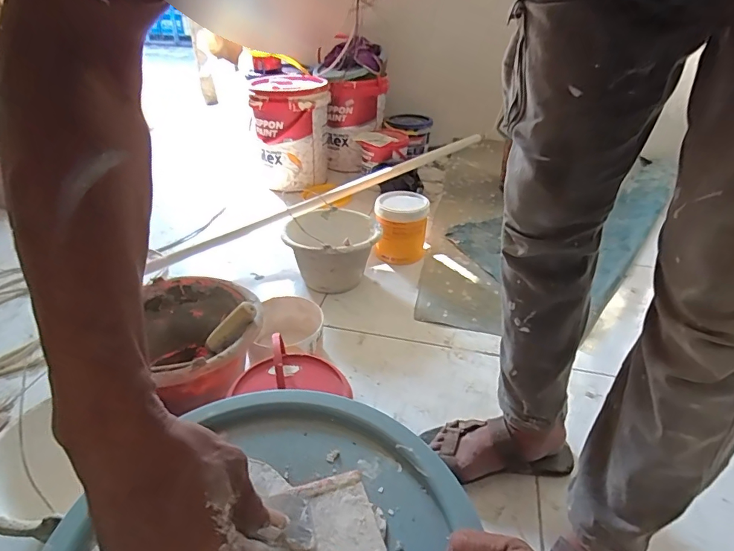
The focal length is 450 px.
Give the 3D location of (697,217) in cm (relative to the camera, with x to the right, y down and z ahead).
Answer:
(29.1, -5.1, 41.5)

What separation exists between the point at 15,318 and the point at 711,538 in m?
1.49

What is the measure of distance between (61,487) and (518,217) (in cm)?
72.3

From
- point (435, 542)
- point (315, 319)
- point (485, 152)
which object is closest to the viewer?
point (435, 542)

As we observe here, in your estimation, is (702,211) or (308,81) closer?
(702,211)

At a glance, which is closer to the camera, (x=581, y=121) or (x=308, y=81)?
(x=581, y=121)

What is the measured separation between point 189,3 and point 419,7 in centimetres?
94.8

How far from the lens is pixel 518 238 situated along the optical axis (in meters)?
0.59

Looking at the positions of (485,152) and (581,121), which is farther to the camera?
(485,152)

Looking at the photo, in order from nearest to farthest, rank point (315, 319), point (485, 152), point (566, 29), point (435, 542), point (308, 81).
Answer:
1. point (435, 542)
2. point (566, 29)
3. point (315, 319)
4. point (308, 81)
5. point (485, 152)

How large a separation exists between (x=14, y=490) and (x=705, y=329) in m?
0.84

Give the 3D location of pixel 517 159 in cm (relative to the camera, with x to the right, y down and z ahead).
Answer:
(18.4, -14.3, 56.6)

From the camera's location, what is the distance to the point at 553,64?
1.623 feet

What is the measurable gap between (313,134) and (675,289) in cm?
149.7

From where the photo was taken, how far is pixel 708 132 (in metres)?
0.41

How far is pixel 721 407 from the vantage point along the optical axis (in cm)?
45.6

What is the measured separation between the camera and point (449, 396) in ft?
3.04

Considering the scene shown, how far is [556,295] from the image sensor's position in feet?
2.00

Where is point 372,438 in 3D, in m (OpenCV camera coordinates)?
(0.004, 0.142, 0.392)

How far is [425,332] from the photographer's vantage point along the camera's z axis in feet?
3.59

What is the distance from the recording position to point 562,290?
23.96 inches

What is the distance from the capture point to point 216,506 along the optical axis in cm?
24.5

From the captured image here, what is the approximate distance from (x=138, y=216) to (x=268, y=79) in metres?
1.68
